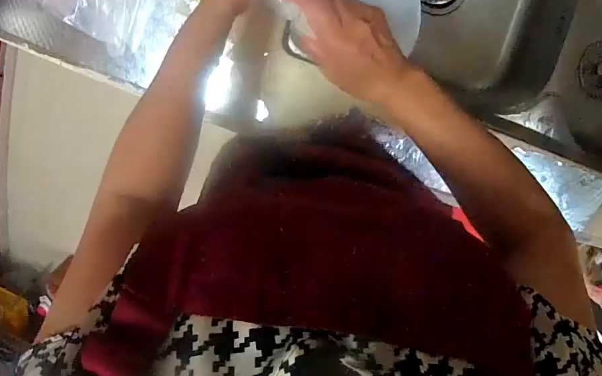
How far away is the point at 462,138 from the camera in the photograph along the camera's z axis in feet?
1.103

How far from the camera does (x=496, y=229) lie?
318mm

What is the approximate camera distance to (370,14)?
322mm

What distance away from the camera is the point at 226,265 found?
0.230 metres

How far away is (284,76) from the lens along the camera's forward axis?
0.497 meters

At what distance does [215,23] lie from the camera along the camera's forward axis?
34.1 centimetres

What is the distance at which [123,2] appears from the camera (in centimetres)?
45.7

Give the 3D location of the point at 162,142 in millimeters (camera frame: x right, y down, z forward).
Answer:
(-123, -37, 348)

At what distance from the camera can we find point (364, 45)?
12.64 inches

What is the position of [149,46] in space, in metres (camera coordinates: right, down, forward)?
(-0.205, -0.180, 0.498)

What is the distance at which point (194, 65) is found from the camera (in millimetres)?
347
